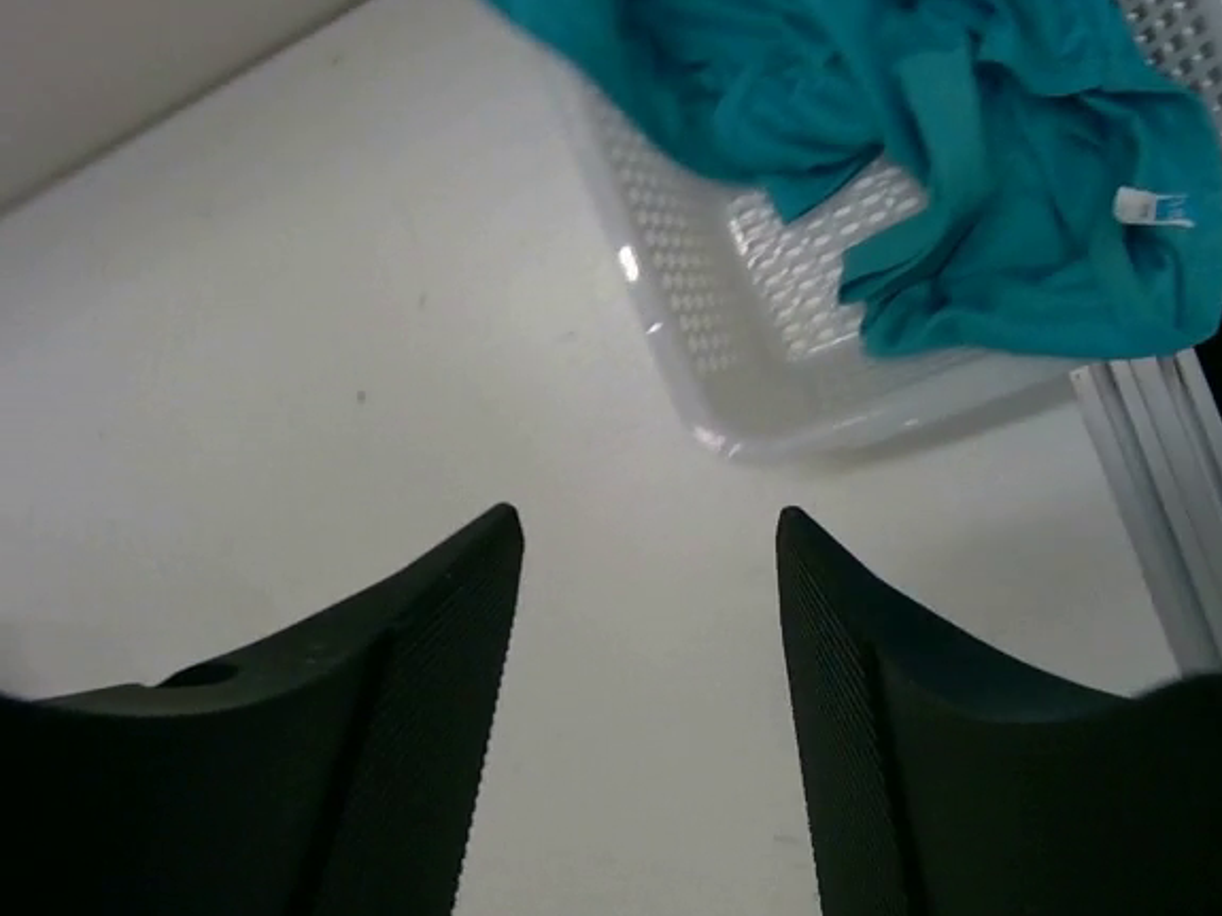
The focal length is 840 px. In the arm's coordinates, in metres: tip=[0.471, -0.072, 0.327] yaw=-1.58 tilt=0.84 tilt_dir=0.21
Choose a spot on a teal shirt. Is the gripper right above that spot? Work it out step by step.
Teal shirt: pixel (781, 45)
Going straight down, the gripper lands at: (787, 432)
Offset right in the image ≈ -0.013 m
Offset up in the image ≈ 0.184 m
Image right, in the arm's axes = (cos(yaw), sin(yaw)) = (cos(-1.58), sin(-1.58)) = (-0.009, -1.000)
Image up, in the arm's axes = (-sin(yaw), cos(yaw)) = (1.000, -0.009)
Move = offset right · image right + offset up · image up = -0.013 · (-0.009, -1.000) + 0.184 · (1.000, -0.009) = (0.184, 0.011) m
Goal = tip + move = (0.471, -0.072) + (0.184, 0.011) = (0.655, -0.061) m
Length of the move = √(0.184² + 0.011²) = 0.184 m
Lined up (within 0.02 m)? 0.184 ≥ 0.02, so no
